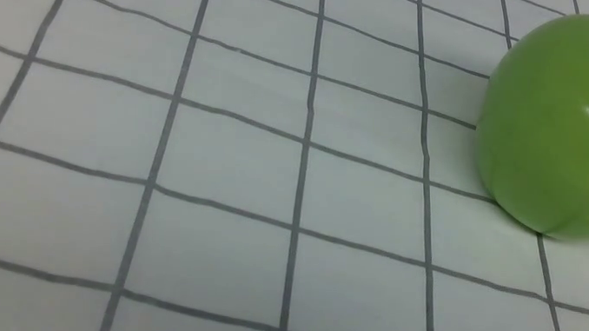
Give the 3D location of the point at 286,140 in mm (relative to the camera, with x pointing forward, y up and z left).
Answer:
(277, 9, 3)

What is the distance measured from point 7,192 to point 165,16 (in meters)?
0.102

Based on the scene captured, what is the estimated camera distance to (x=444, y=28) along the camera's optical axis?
0.363 m

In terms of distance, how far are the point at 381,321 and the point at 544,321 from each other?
0.208 ft

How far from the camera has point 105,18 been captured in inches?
11.25

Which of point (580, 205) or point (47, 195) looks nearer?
point (47, 195)

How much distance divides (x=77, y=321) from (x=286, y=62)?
0.454ft

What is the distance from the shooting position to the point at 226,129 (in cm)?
27.0

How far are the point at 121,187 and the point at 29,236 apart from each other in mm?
32

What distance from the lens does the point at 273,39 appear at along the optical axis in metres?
0.312

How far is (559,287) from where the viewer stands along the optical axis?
0.906ft

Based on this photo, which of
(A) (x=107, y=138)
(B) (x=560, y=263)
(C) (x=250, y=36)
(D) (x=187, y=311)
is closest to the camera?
(D) (x=187, y=311)

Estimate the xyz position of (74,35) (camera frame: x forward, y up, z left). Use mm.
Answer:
(274, 44, 75)

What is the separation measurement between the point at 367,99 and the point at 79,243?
0.132 meters

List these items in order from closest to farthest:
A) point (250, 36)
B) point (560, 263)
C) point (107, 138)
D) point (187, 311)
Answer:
point (187, 311), point (107, 138), point (560, 263), point (250, 36)

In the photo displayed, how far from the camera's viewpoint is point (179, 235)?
0.234 meters

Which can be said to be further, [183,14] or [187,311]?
[183,14]

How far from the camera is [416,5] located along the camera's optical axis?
0.367m

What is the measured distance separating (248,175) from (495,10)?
0.633 feet

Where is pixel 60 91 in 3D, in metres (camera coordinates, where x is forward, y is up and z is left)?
(0.256, 0.023, 0.074)

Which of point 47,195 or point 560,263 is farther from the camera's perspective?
point 560,263

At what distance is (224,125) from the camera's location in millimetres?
271

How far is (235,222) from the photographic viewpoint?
0.802 ft
